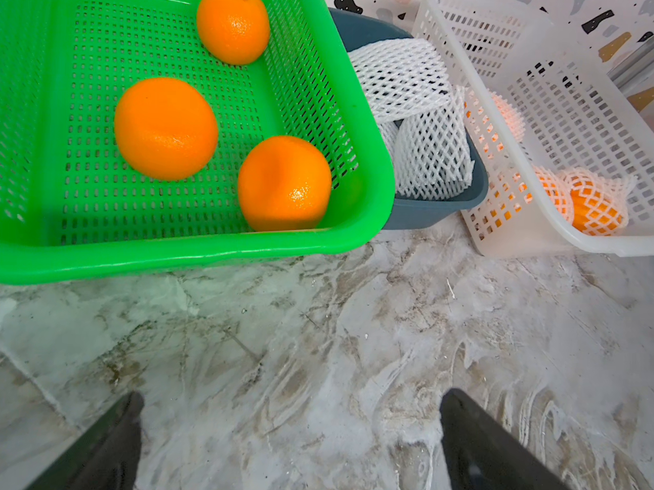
Q1. Is the bare orange located at <164, 116> farther from or closer to the camera than the white basket located at <502, 45>? State which.
A1. closer

Q2. To get to the white basket located at <502, 45> in this view, which way must the bare orange located at <164, 116> slide, left or right?
A2. right

Q3. Would you say the bare orange located at <164, 116> is narrower than 0.17 m?
A3. Yes

